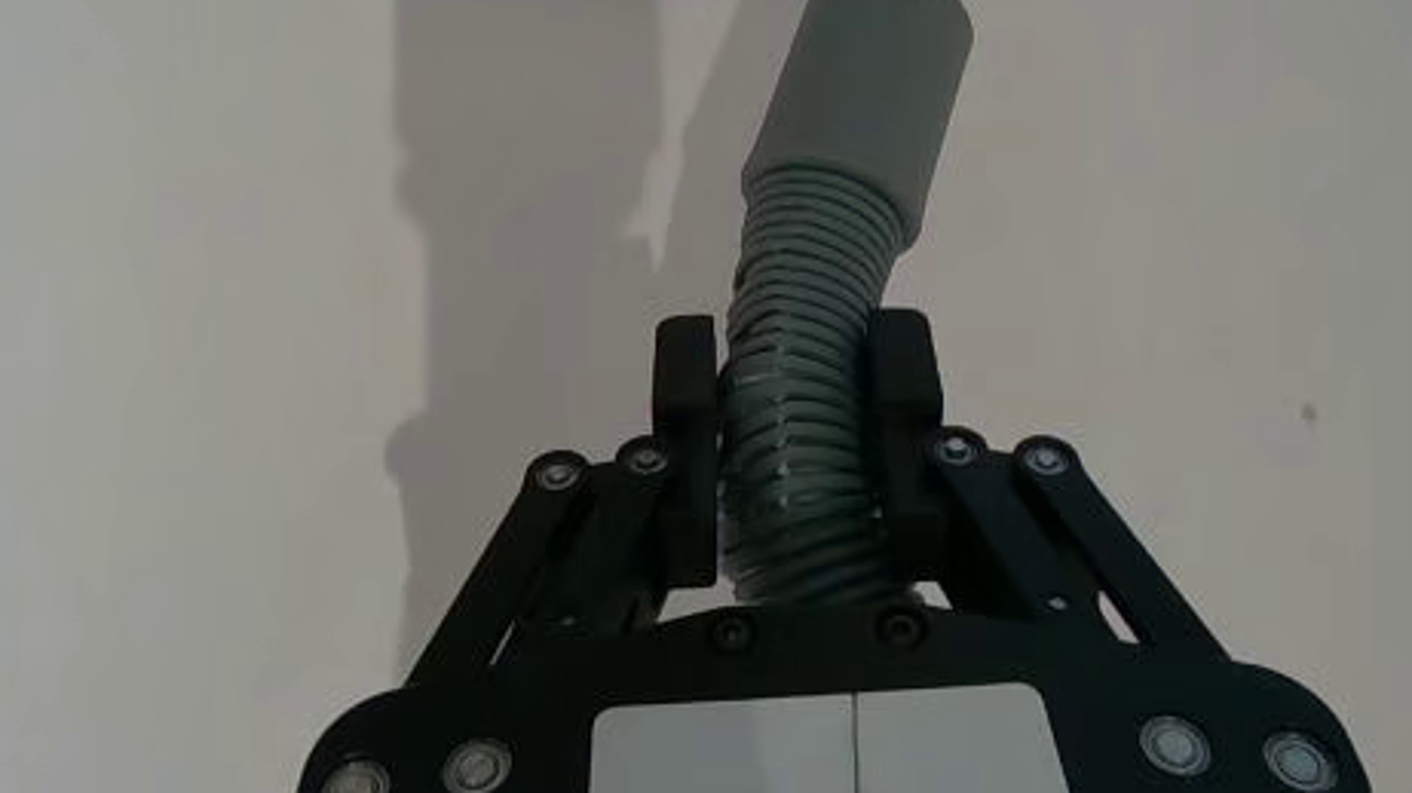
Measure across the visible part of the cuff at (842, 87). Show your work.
Actual span ≈ 2.6 cm
Edges: (785, 66), (946, 125)
Apparent span = √((946 − 785)² + (125 − 66)²) = 171 px
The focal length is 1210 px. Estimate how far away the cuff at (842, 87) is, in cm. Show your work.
Depth = focal length × actual span ÷ apparent span = 1210 × 2.6 ÷ 171 = 18.4 cm
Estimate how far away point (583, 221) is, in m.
0.25
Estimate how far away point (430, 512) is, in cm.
21.1
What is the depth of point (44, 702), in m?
0.18
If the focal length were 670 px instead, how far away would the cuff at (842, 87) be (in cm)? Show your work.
Depth = focal length × actual span ÷ apparent span = 670 × 2.6 ÷ 171 = 10.2 cm
